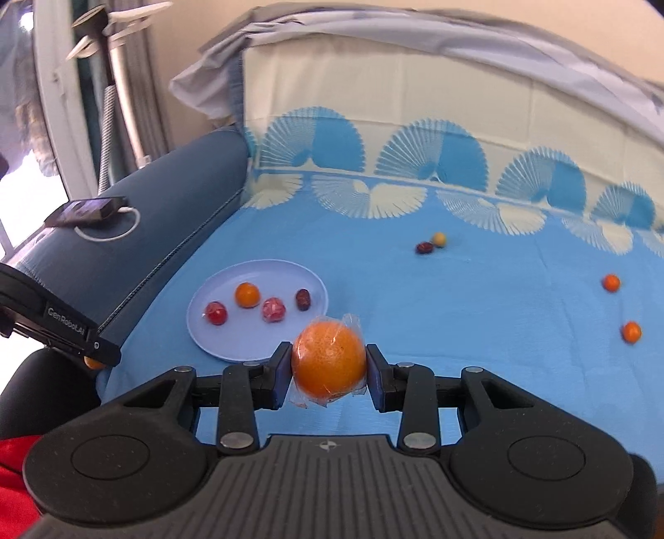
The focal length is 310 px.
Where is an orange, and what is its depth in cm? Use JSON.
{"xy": [328, 362], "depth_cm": 11.6}
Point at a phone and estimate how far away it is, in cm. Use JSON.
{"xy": [86, 212], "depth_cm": 36.8}
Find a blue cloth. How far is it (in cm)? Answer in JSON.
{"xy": [522, 307], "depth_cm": 41.3}
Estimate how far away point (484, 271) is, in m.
0.486
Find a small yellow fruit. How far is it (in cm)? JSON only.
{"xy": [439, 240], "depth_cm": 53.4}
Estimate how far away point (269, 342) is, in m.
0.393
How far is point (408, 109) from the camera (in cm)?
63.2
